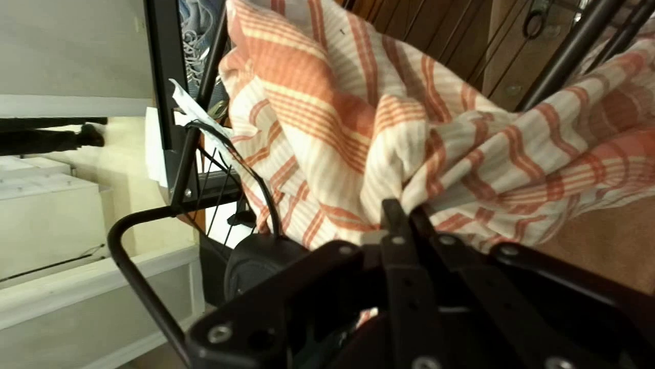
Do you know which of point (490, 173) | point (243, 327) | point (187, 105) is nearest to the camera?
point (243, 327)

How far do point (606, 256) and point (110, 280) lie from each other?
227.5cm

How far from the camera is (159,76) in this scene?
53.4cm

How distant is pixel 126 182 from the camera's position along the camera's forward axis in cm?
257.1

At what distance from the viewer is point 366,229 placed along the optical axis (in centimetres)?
17.3

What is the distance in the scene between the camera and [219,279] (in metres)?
2.279

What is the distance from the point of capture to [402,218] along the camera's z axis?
14.7cm

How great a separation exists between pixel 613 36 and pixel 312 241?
32.7 cm

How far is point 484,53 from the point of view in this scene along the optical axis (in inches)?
19.73

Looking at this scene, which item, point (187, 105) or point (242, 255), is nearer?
point (242, 255)

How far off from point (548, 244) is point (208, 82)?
47.4cm

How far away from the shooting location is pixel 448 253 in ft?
0.394

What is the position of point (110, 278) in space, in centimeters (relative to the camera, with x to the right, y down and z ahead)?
(-120.9, 50.9, 207.1)

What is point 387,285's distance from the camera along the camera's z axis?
98mm

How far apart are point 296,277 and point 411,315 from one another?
0.035 m

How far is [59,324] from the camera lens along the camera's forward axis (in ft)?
6.215

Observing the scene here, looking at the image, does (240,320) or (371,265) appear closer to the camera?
(240,320)

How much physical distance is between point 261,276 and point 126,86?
69.31 inches

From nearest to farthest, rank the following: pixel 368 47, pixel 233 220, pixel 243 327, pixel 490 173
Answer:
pixel 243 327, pixel 490 173, pixel 368 47, pixel 233 220

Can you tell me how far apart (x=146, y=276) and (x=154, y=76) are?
6.592 ft

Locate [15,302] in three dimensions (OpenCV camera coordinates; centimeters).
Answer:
(-146.7, 54.2, 175.1)

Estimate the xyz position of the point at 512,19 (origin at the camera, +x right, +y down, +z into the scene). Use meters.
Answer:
(0.235, -0.214, 0.482)
